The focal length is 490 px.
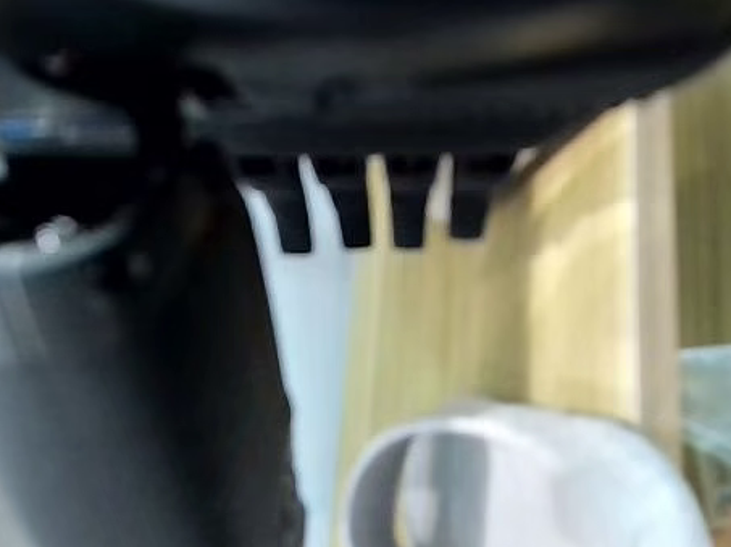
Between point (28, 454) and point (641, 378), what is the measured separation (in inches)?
5.55

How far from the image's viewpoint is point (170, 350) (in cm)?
6.5

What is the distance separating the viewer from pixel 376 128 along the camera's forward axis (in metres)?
0.07

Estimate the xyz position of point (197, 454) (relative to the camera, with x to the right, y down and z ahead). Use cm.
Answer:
(-2.4, 2.6, 7.4)

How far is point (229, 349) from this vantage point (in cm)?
7.5

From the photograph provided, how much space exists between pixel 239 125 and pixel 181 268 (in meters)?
0.02

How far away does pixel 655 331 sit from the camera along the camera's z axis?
0.454 feet

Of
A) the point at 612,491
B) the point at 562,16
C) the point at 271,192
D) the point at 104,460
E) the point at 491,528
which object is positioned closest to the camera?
the point at 562,16

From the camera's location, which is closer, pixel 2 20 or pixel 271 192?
pixel 2 20

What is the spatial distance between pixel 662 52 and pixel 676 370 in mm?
117

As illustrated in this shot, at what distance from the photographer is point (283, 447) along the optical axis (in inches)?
3.76

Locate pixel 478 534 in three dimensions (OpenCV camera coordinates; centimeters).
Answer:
(4.4, 10.0, 19.1)

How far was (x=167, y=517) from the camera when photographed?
0.07 metres

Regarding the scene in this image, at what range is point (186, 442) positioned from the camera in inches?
2.82

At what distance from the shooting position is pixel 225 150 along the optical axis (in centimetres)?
7.4

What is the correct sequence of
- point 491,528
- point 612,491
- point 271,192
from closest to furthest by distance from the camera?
point 271,192 < point 612,491 < point 491,528

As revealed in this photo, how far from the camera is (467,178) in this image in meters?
0.10

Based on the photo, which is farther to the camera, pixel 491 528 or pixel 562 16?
pixel 491 528

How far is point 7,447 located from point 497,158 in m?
0.09

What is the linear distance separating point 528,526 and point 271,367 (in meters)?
0.13

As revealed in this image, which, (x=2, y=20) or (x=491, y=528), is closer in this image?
(x=2, y=20)

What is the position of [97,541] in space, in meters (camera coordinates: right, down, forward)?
(-0.038, 0.038, 0.074)

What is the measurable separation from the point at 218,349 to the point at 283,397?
25 mm
